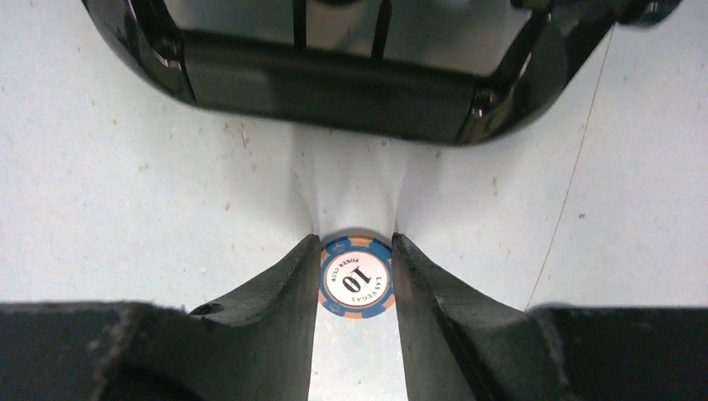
Find the distance between the surface at x=474, y=86 and the camera.
(1) 108 mm (2) 189 mm
Answer: 1
Please tell me the depth of the surface at x=482, y=315 as seen from the camera.
(1) 140 mm (2) 70 mm (3) 35 mm (4) 280 mm
Answer: 2
Depth reading at the surface at x=49, y=252?
(1) 157 mm (2) 82 mm
Answer: 1
So how far away from us is the surface at x=360, y=256 in this picture?
(1) 222 mm (2) 149 mm
Answer: 2
What is the depth value of the surface at x=582, y=231?
(1) 78 mm (2) 148 mm
Answer: 2
depth of the surface at x=22, y=153
(1) 143 mm (2) 91 mm
Answer: 1
What is the distance between the camera and the surface at x=34, y=264?
(1) 84 mm (2) 159 mm
Answer: 2
Give the 3D distance separating the surface at x=34, y=264 and the surface at x=482, y=315.
(1) 100 mm (2) 190 mm (3) 52 mm
Answer: 2
